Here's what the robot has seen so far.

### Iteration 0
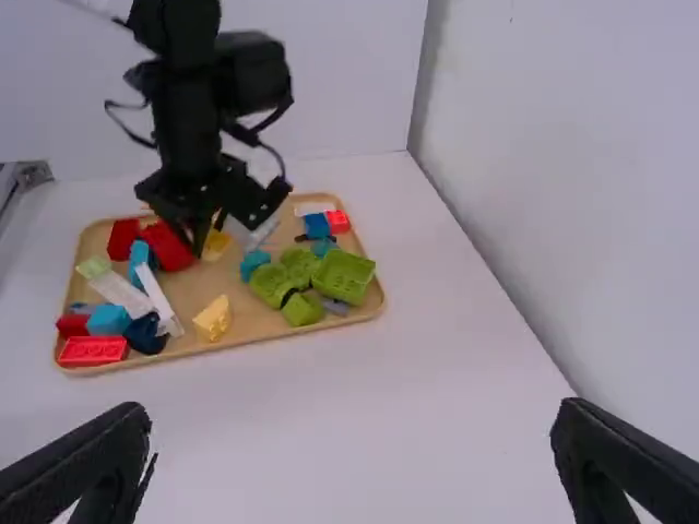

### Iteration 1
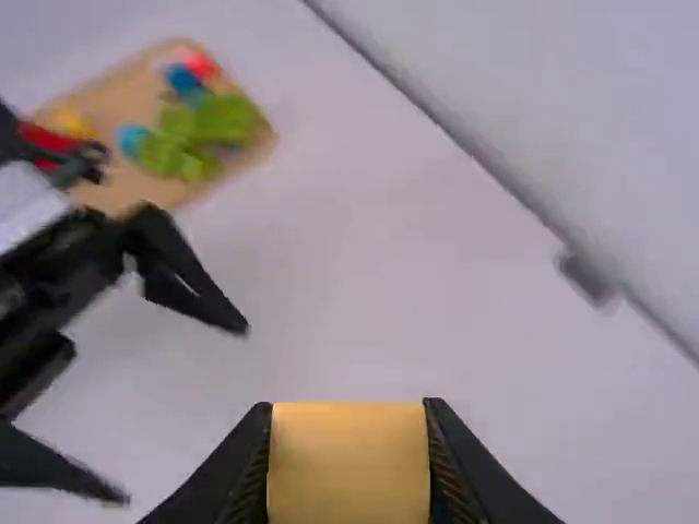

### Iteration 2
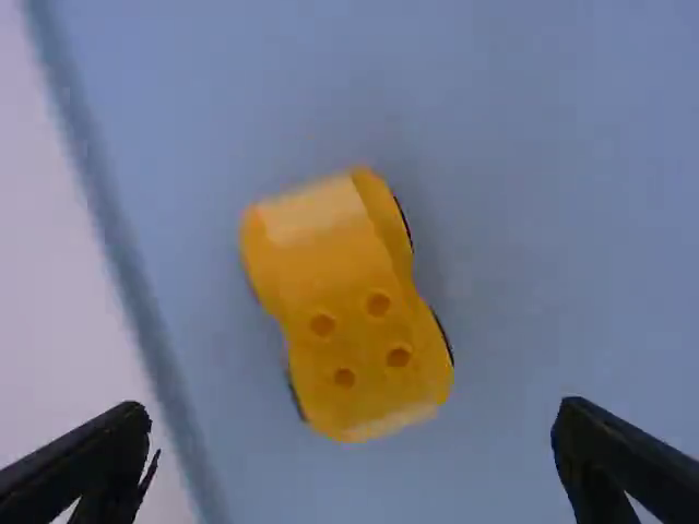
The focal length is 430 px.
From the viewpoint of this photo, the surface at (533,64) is 164 mm away.
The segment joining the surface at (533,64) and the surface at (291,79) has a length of 93 mm.
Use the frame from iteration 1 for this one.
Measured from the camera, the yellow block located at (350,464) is 84 mm away.
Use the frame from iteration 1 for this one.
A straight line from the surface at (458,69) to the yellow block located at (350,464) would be 498 mm long.
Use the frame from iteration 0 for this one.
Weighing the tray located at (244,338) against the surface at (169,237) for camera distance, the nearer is the tray located at (244,338).
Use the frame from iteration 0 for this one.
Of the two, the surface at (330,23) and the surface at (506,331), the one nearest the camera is the surface at (506,331).
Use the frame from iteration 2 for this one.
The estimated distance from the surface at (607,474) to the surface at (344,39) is 156 mm.
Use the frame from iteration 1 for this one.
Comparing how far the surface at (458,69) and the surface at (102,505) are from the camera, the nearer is the surface at (102,505).
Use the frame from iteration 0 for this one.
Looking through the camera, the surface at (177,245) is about 561 mm away.
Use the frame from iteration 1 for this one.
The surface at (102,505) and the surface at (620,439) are 470 mm apart.
